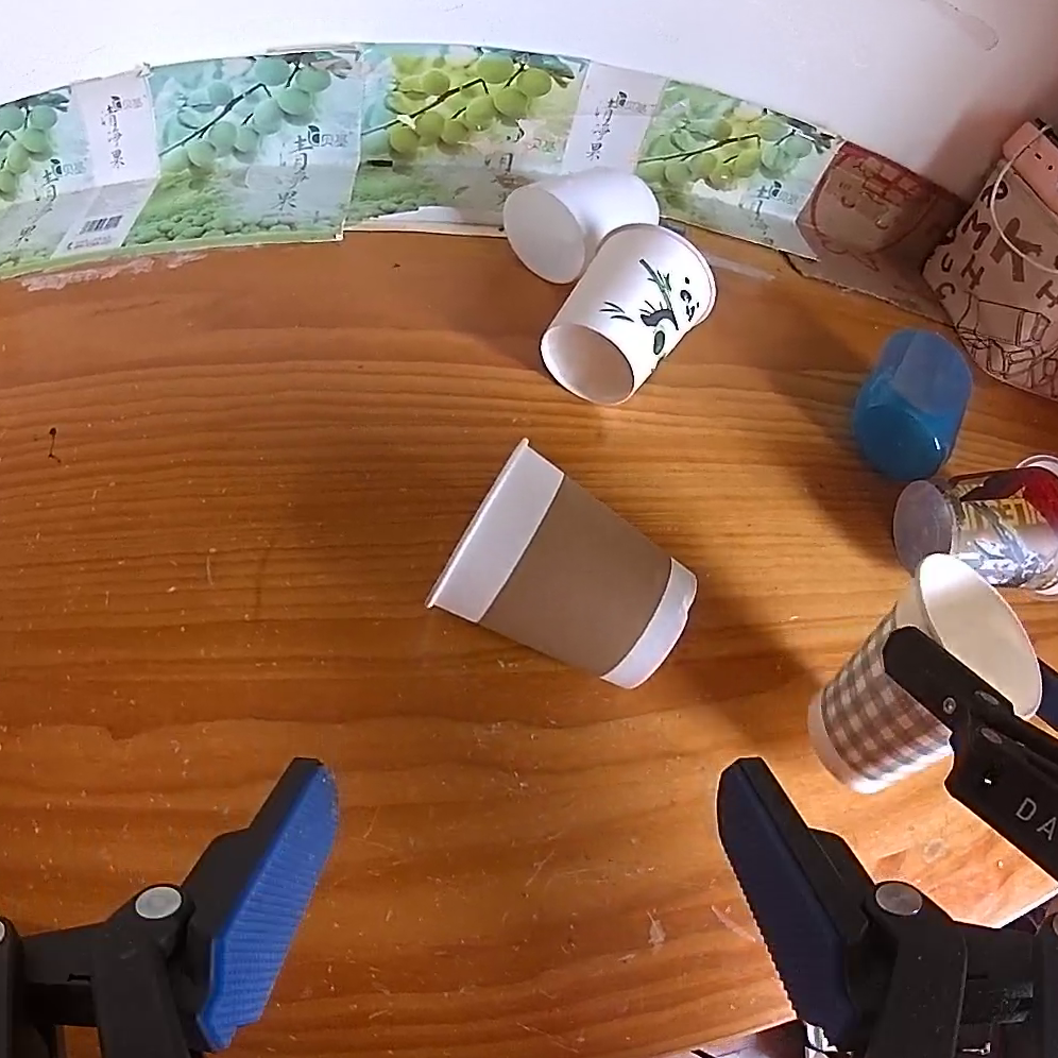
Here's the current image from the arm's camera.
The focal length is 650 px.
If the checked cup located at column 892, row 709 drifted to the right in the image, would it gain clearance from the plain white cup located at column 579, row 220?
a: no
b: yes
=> b
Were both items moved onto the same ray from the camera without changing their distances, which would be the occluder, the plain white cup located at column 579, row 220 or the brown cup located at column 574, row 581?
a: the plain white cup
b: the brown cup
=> b
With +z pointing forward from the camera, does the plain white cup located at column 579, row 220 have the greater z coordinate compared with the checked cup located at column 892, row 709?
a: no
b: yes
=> b
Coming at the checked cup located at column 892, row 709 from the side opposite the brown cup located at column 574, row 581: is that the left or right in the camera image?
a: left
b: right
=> b
